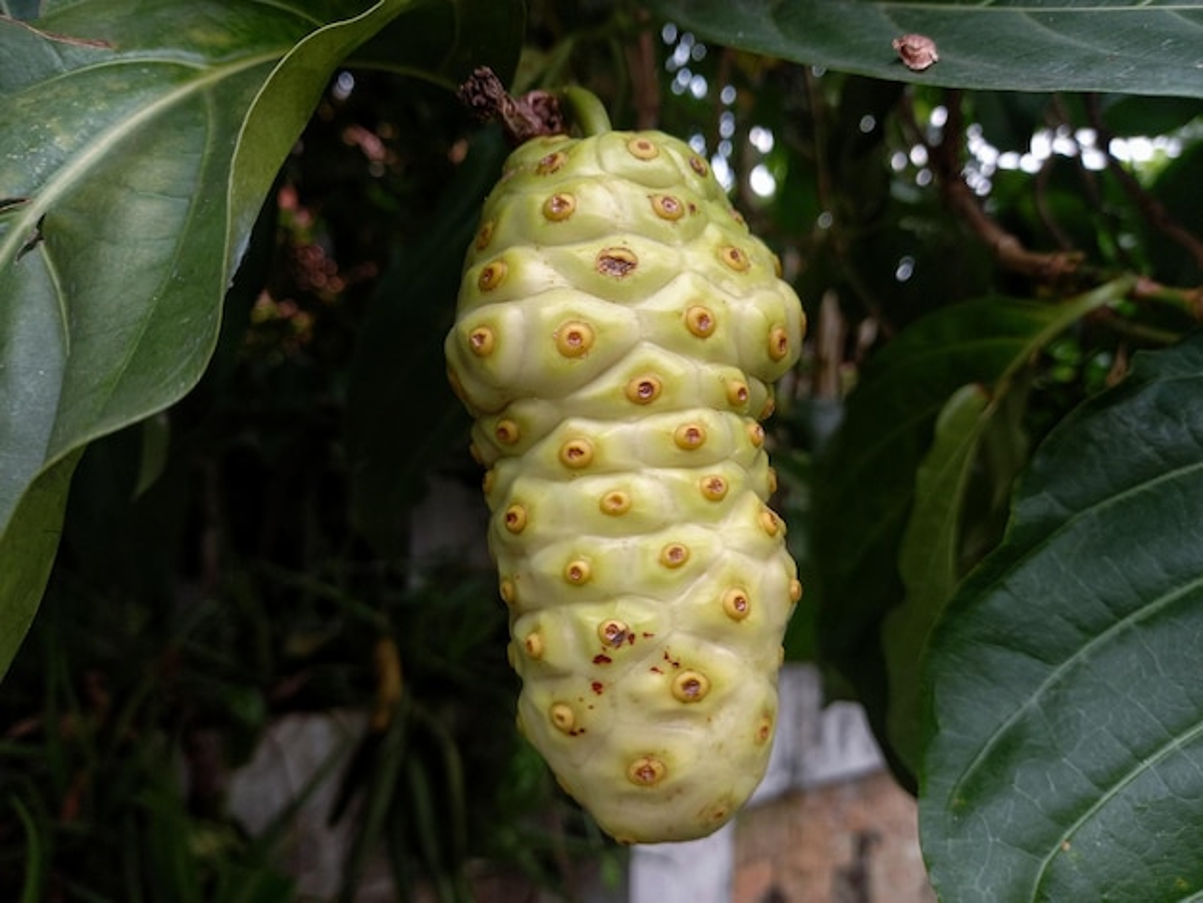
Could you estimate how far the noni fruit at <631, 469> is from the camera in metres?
0.272

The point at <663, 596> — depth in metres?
0.269

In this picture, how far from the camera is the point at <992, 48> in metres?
0.292

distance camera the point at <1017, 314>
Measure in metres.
0.366

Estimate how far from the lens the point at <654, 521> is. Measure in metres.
0.270

